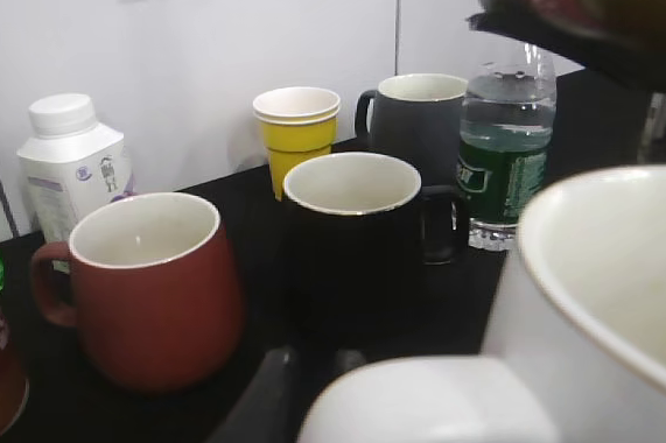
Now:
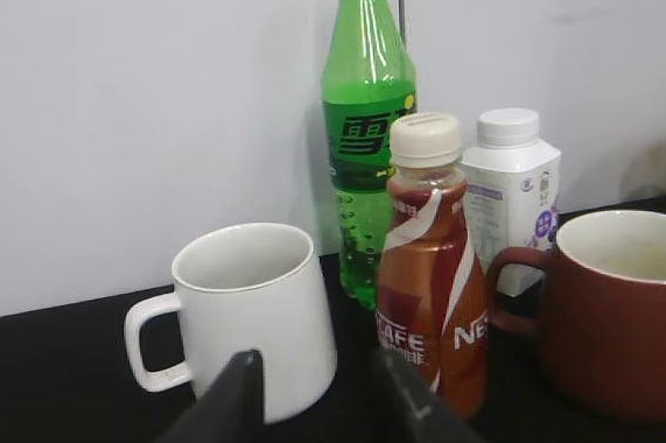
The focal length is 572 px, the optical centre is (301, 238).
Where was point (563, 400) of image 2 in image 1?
[108, 387]
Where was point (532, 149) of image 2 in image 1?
[86, 136]
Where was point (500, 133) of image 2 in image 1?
[51, 122]
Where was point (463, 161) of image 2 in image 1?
[21, 153]
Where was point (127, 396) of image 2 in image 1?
out of view
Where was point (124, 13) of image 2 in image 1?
out of view
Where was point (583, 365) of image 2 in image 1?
[107, 352]
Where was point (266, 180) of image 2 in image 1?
out of view
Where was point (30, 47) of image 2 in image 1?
out of view
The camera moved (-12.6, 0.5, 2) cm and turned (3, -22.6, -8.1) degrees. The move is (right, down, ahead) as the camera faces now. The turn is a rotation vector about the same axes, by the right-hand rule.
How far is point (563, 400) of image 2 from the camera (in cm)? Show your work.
Match in image 1: (108, 387)
Lens distortion: small
Without the rotation = (108, 387) rotated by (-3, 22.6, 8.1) degrees = (319, 398)
Disparity in x = 319 - 563 = -244 px
Pixels from centre = 319 - 301 = 18 px
Depth = (focal length · move right - pixels from centre · move ahead) / disparity = (572 · (-12.6) - 18 · 2) / (-244) = (-7207.2 - 36) / (-244) = -7243.2 / (-244) = 29.7 cm
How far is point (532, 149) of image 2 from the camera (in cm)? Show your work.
Match in image 1: (86, 136)
Lens distortion: small
Without the rotation = (86, 136) rotated by (-3, 22.6, 8.1) degrees = (334, 160)
Disparity in x = 334 - 532 = -198 px
Pixels from centre = 334 - 301 = 33 px
Depth = (focal length · move right - pixels from centre · move ahead) / disparity = (572 · (-12.6) - 33 · 2) / (-198) = (-7207.2 - 66) / (-198) = -7273.2 / (-198) = 36.7 cm
